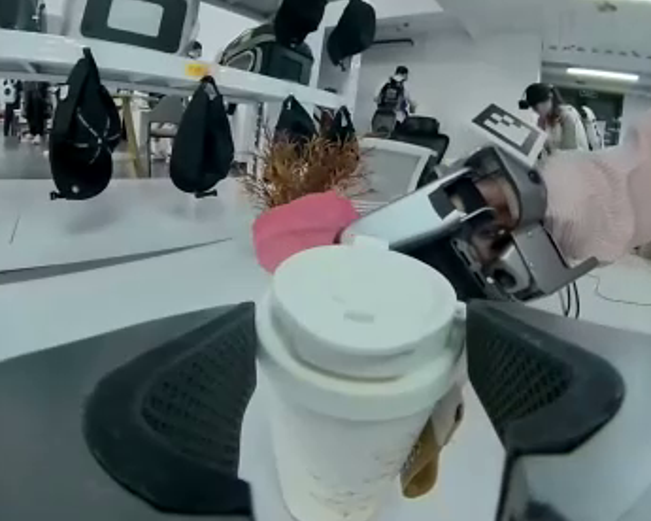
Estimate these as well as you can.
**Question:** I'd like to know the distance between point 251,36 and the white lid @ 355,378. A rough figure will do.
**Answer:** 110 cm.

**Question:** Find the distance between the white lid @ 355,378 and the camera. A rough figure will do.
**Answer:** 9 cm.

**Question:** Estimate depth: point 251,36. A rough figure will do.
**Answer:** 79 cm.

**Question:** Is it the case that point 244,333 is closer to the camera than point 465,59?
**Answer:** Yes.

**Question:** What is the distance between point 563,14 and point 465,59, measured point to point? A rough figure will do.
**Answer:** 160 cm.

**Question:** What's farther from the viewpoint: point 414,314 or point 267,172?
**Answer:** Point 267,172.

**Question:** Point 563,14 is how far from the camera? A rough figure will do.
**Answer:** 186 cm.

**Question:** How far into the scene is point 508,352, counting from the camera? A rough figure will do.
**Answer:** 7 cm.

